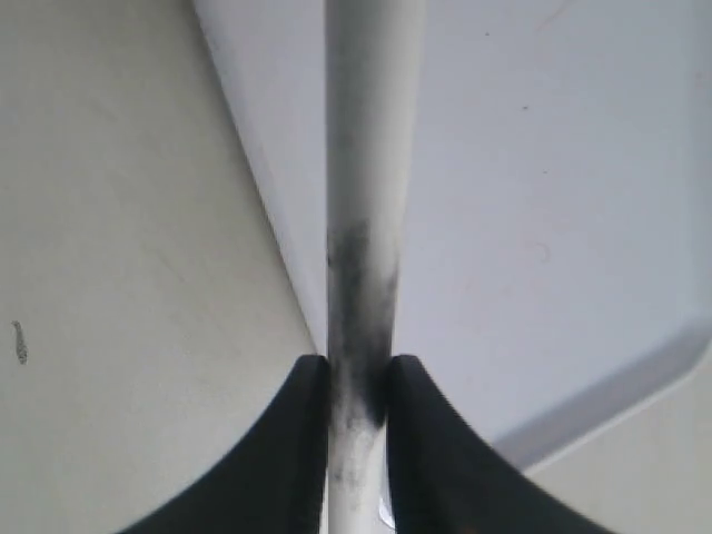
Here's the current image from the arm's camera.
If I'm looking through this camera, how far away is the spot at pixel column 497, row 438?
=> 258 millimeters
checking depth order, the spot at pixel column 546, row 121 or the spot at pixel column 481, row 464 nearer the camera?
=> the spot at pixel column 481, row 464
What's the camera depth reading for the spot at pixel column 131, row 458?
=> 192 millimeters
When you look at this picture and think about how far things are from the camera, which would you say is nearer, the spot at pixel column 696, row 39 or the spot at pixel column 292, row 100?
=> the spot at pixel column 292, row 100
